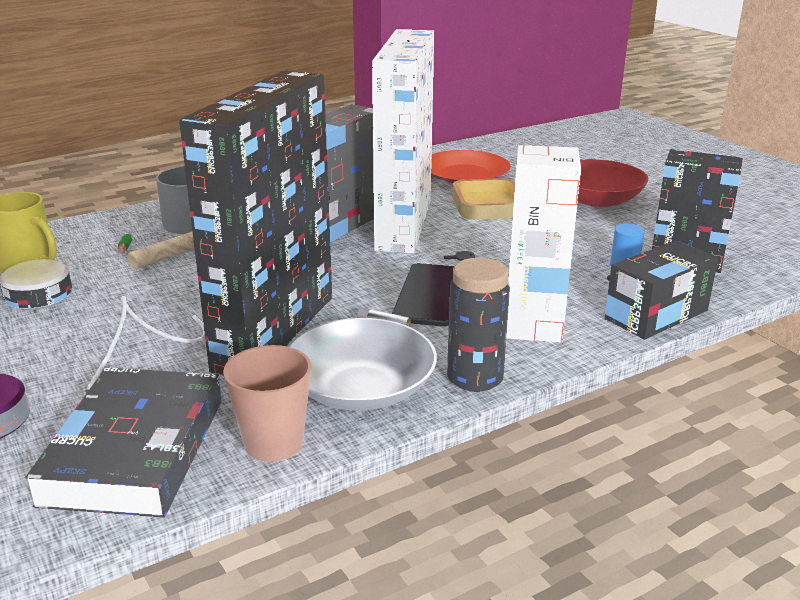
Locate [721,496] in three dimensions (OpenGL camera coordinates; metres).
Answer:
(0.669, -0.409, -1.819)

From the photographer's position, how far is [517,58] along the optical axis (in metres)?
2.31

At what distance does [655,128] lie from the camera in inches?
70.97

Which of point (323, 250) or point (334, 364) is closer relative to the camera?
point (334, 364)

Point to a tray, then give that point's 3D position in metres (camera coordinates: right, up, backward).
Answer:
(484, 198), at (0.140, 0.169, -1.451)

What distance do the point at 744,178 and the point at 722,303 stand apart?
50.0 centimetres

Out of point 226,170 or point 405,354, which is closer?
point 226,170

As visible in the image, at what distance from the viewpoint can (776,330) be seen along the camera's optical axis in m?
2.34

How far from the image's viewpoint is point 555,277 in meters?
1.01

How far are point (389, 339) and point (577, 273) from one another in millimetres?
340

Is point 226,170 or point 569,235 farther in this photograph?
point 569,235

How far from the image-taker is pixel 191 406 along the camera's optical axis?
34.39 inches

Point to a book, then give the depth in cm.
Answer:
(127, 443), 82.1 cm

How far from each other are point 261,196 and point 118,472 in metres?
0.32

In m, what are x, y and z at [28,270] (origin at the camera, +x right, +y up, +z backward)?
(-0.484, 0.038, -1.139)

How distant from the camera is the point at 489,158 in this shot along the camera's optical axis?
1591mm

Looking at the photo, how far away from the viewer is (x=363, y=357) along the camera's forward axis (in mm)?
1007

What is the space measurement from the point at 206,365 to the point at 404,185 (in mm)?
394

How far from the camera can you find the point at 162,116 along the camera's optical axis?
3.91 m
